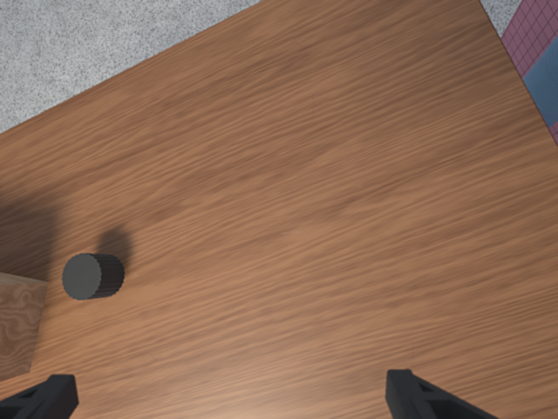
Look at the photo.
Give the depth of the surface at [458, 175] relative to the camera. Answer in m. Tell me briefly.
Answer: Around 0.274m.
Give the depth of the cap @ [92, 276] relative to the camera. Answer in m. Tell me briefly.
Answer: Around 0.301m.
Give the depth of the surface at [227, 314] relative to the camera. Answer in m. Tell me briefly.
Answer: Around 0.301m.
